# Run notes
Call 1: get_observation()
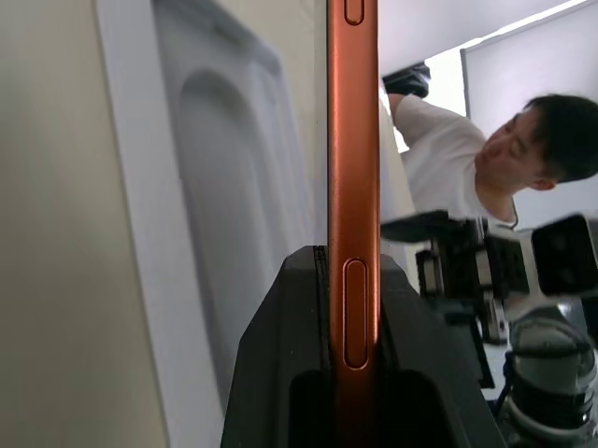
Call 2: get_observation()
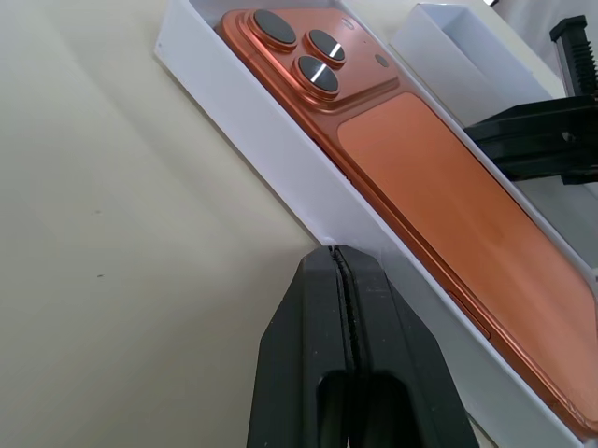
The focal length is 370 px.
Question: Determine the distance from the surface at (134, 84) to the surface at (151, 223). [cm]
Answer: 4.9 cm.

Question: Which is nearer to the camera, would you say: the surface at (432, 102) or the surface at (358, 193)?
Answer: The surface at (358, 193).

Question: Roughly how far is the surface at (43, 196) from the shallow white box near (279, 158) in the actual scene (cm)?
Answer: 5.6 cm.

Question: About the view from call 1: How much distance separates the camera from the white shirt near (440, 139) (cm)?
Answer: 93.4 cm.

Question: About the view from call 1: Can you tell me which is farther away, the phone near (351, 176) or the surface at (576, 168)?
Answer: The surface at (576, 168).

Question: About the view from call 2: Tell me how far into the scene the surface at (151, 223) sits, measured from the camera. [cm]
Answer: 8.9 cm.

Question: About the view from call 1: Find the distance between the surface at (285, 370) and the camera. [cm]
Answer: 5.7 cm.

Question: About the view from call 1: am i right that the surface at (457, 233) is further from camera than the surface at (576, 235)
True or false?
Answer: True.

